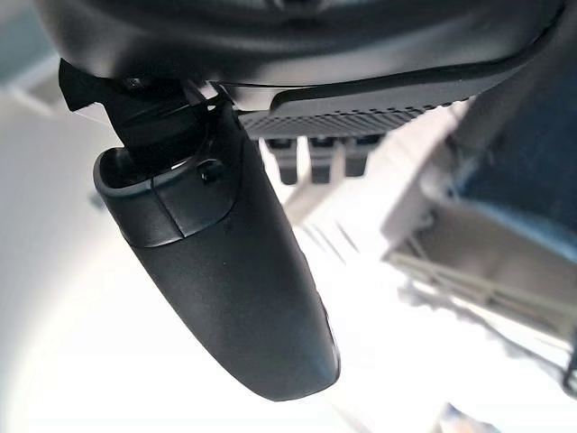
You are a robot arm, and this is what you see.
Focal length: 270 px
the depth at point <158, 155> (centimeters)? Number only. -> 6.3
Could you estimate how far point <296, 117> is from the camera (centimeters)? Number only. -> 7.3
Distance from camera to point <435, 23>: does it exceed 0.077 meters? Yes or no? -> No
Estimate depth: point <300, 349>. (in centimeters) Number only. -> 9.6
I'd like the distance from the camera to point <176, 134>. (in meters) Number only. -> 0.062
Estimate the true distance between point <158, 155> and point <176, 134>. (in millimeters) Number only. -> 7
